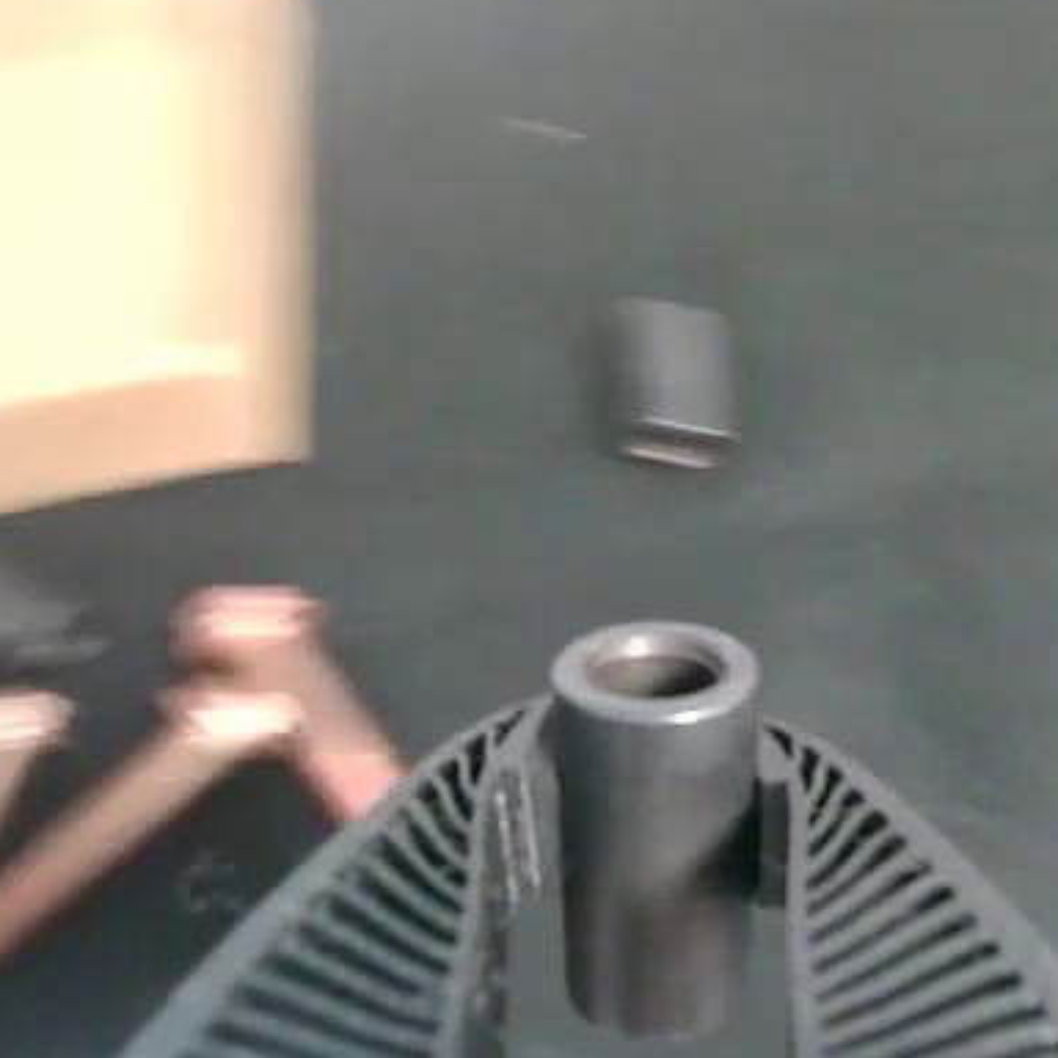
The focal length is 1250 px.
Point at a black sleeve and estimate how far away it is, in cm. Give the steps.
Location: (648, 847)
Endpoints: (655, 624), (655, 1034)
Apparent size = 1034 - 624 = 410 px
Actual size ≈ 4.2 cm
Depth = focal length · actual size / apparent size = 1250 · 4.2 / 410 = 12.8 cm
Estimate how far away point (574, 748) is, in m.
0.119
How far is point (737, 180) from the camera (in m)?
0.327
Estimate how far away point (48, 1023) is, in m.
0.250
